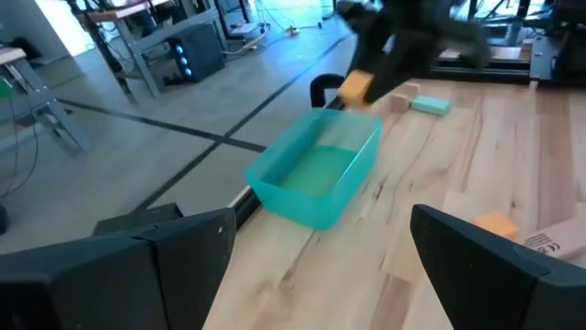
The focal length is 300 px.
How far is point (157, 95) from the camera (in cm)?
313.1
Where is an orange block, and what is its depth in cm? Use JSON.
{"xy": [491, 221], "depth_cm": 31.0}
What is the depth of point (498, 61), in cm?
60.1
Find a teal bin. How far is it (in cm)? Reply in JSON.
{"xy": [306, 175], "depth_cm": 46.4}
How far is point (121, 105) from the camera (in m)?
3.110
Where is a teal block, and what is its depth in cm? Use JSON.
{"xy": [430, 104], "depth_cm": 52.8}
